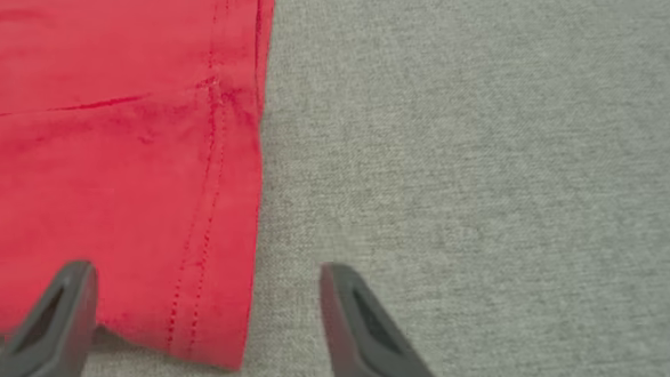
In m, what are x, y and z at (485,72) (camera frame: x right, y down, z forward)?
(0.049, -0.039, 0.213)

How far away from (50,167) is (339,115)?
0.314 ft

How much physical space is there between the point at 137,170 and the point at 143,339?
2.20 inches

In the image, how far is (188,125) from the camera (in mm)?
174

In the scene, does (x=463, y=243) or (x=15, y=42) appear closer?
(x=463, y=243)

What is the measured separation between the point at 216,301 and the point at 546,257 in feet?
0.286

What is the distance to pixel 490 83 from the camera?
0.685ft

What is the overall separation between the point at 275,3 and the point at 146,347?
0.529ft

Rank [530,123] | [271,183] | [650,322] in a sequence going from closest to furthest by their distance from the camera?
[650,322], [271,183], [530,123]

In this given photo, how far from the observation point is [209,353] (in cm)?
13.1

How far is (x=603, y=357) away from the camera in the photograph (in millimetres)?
147

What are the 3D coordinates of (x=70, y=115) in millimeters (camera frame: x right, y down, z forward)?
(-87, -25, 176)

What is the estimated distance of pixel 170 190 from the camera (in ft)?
0.518

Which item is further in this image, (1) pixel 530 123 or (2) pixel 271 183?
(1) pixel 530 123

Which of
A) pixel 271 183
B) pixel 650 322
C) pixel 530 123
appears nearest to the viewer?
pixel 650 322

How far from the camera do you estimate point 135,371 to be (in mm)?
133

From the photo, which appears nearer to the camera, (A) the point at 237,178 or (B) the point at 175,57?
(A) the point at 237,178

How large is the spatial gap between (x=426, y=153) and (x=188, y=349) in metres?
0.096

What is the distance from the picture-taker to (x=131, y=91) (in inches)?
7.51

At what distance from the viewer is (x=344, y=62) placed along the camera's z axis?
0.215m

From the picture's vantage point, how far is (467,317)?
0.151 m

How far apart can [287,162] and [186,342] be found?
0.230 ft

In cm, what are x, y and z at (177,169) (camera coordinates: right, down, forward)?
(-4.6, -0.6, 16.3)
